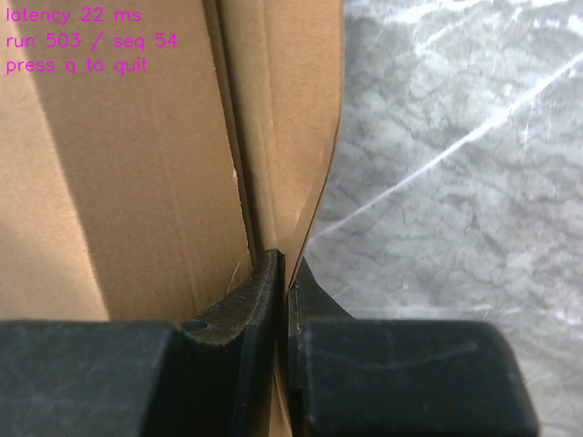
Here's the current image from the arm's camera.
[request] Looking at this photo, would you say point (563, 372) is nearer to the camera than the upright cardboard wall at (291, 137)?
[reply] no
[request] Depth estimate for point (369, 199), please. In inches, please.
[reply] 6.9
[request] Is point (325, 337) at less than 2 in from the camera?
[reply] yes
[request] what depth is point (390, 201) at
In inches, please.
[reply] 6.9
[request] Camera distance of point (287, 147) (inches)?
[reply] 4.7
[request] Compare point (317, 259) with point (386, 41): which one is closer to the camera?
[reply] point (386, 41)
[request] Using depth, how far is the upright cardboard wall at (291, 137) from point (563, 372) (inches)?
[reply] 8.0
